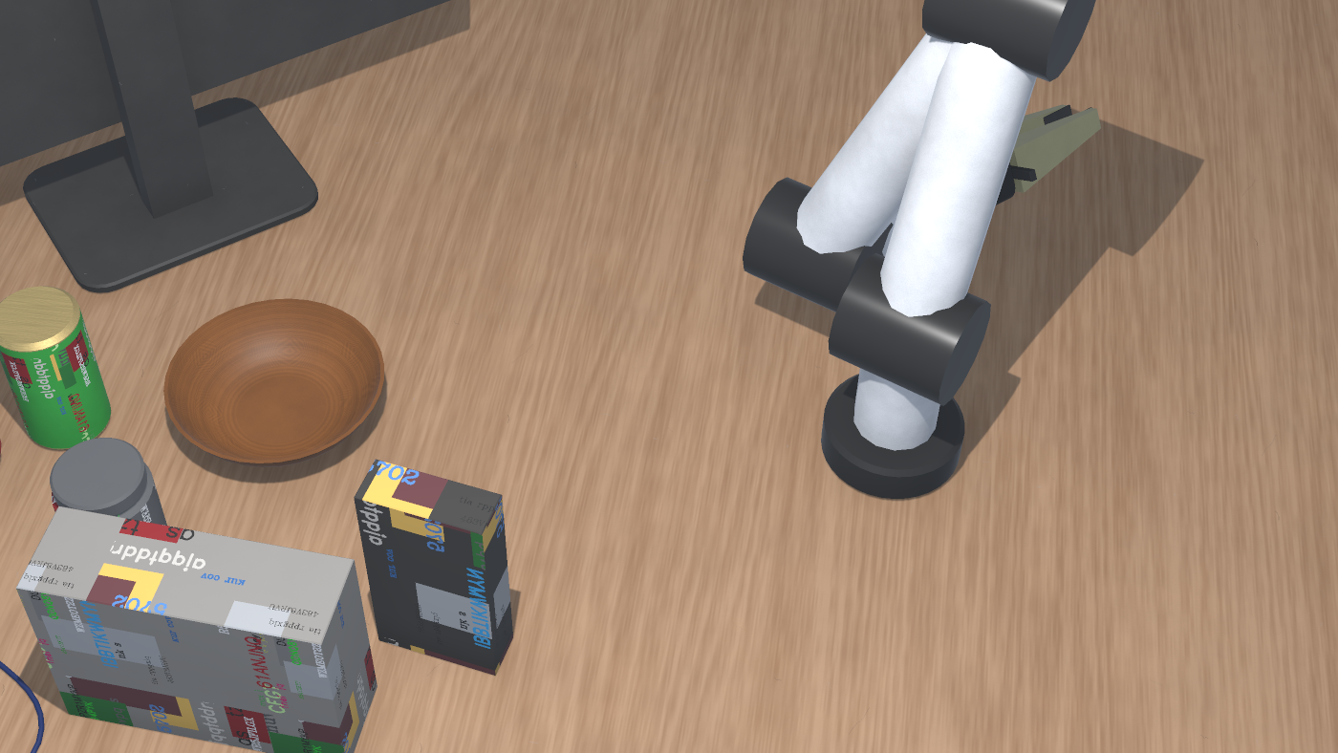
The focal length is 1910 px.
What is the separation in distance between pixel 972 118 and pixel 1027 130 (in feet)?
1.137

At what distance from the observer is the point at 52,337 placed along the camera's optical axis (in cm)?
139.7

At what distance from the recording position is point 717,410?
1.522 metres

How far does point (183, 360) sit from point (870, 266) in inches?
21.42

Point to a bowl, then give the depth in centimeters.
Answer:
(274, 382), 152.7 centimeters

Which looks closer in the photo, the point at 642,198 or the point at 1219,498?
the point at 1219,498

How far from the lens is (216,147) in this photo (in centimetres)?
170.0

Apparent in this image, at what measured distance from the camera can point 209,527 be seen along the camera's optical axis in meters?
1.437

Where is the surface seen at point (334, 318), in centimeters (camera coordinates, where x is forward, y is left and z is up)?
(153.1, 26.8, 4.6)

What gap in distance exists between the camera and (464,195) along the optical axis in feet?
5.509

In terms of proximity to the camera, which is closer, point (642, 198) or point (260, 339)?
point (260, 339)

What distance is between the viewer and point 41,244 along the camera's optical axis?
163.1cm

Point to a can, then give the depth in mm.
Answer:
(52, 367), 1411 mm

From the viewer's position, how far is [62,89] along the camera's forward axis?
153.2 centimetres

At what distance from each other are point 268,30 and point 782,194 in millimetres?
468

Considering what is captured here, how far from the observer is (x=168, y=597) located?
1.209 m

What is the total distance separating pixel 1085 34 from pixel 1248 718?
0.757m

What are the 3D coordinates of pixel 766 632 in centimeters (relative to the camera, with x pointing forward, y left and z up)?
(138.4, -7.0, -18.5)

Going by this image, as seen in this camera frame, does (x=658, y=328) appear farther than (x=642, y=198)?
No
